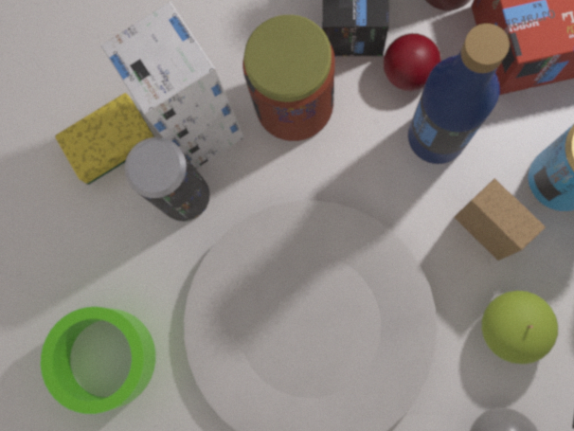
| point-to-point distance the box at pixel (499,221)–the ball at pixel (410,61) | 178 mm. |
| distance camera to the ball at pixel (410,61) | 688 mm. |
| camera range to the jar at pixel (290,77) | 609 mm. |
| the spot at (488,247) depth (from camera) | 697 mm. |
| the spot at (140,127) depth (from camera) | 723 mm. |
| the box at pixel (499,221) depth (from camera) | 625 mm. |
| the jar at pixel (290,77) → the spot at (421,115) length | 123 mm. |
